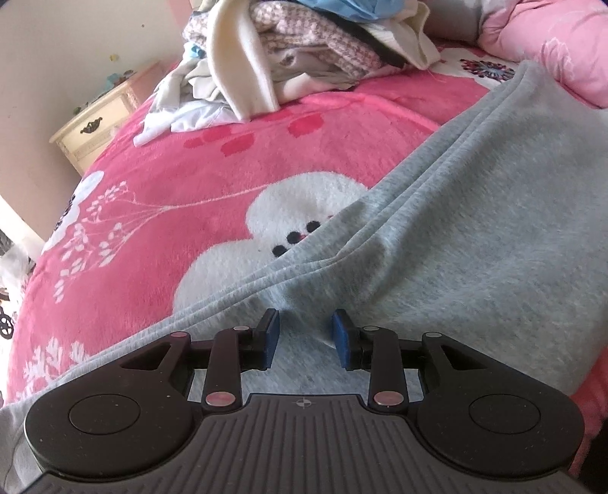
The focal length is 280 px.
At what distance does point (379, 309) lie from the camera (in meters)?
0.14

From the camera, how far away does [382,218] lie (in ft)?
0.54

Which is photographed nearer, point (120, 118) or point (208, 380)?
point (208, 380)

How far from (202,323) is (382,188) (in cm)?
14.5

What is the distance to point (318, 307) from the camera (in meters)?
0.14

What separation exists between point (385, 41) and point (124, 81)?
113.5cm

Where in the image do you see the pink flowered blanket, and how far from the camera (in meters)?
[189, 163], 0.321 meters

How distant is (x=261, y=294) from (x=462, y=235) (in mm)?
118

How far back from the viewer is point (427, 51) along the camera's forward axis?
0.33 metres

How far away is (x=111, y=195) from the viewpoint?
33.2cm

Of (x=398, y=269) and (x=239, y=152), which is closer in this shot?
(x=398, y=269)

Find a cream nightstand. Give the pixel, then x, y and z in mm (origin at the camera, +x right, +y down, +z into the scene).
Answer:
(95, 125), at (-894, -531, 886)

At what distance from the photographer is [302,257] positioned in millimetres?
155

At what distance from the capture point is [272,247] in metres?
0.21

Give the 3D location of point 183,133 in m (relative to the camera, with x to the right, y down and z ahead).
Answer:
(-0.186, -0.179, 0.385)

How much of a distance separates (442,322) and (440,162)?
11.7 centimetres

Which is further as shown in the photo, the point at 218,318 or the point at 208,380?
the point at 218,318

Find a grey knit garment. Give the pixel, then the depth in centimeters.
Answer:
(474,227), 14.9 centimeters

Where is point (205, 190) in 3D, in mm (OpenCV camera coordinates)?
(-102, -61, 276)

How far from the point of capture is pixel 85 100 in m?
1.04
